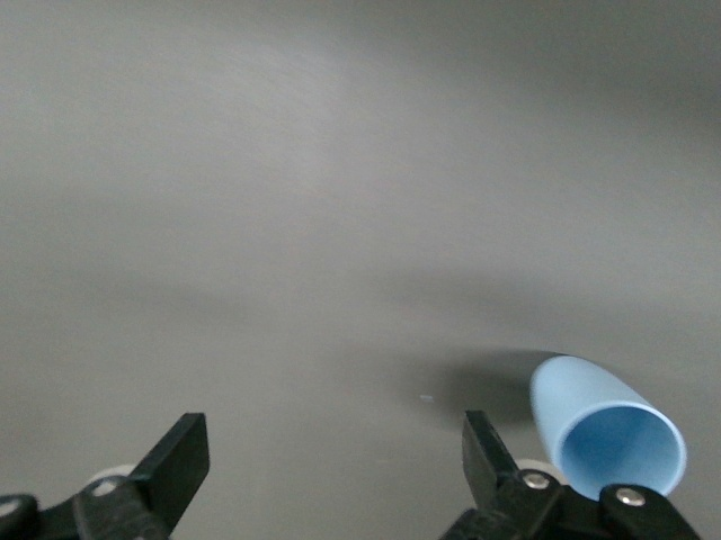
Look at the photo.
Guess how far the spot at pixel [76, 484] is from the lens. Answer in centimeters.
Around 45.5 cm.

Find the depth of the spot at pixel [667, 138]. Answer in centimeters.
Around 33.1 cm.

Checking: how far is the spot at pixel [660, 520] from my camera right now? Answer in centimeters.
Around 8.6 cm.

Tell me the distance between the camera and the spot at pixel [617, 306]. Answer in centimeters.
Around 35.9 cm.

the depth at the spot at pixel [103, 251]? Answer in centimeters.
Around 40.1 cm.

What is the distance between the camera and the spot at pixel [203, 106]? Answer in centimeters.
Around 36.5 cm.

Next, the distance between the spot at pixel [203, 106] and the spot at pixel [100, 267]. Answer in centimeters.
Around 17.8 cm.

